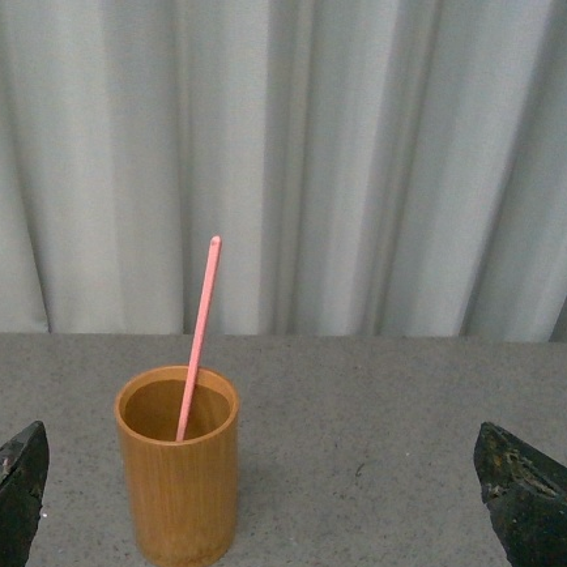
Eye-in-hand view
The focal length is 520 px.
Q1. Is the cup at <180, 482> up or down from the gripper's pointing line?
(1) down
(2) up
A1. 1

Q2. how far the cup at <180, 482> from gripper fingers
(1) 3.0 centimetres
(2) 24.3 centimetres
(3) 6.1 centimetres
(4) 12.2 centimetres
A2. 2

